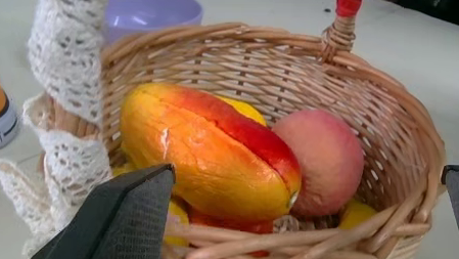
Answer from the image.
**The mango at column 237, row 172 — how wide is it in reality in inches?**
1.8 inches

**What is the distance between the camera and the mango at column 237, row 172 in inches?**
6.9 inches

